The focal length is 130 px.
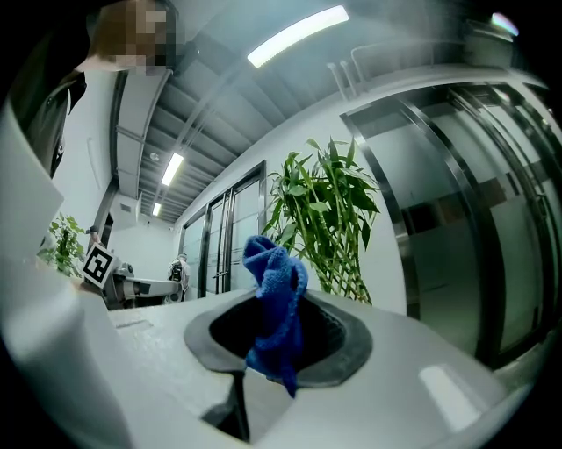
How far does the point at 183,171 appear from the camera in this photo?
2.602 metres

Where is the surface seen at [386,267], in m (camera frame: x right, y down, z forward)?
(0.671, 0.277, 0.705)

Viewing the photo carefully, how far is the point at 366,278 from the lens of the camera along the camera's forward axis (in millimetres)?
762

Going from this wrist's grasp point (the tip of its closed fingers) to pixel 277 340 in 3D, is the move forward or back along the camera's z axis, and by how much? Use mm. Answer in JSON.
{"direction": "back", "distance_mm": 37}

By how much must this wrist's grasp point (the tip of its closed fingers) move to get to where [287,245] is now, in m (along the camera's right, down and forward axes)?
(0.032, 0.052, 0.554)

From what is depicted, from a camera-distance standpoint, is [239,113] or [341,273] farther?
[239,113]

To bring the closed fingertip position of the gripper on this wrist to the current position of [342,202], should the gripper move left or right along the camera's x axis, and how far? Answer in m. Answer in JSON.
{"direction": "right", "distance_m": 0.266}

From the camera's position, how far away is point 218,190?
2587 millimetres

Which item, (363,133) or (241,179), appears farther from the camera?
(241,179)

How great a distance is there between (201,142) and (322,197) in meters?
2.659

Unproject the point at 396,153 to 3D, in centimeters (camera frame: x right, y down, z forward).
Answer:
(95.2, -59.0, 82.8)

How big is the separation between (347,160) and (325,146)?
32.31 inches

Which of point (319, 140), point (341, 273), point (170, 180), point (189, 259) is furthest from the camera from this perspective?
point (189, 259)

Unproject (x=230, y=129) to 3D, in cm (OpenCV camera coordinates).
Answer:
(-89.4, -163.2, 190.6)

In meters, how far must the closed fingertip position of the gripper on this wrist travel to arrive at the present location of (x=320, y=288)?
0.966

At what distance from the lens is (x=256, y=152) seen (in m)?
2.051

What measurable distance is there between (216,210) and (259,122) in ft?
5.946

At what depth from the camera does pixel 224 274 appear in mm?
1678

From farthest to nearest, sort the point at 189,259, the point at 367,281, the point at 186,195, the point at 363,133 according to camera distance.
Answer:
the point at 186,195
the point at 189,259
the point at 363,133
the point at 367,281

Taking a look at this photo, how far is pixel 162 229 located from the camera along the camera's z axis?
3937 mm

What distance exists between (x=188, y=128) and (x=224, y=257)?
2.230 meters

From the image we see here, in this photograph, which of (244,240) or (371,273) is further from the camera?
(244,240)

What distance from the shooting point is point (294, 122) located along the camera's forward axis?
1677mm

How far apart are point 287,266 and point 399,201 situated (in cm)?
108.7

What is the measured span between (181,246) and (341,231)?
15.017 ft

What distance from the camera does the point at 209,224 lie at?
2.534 m

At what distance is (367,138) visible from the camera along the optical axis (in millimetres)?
1022
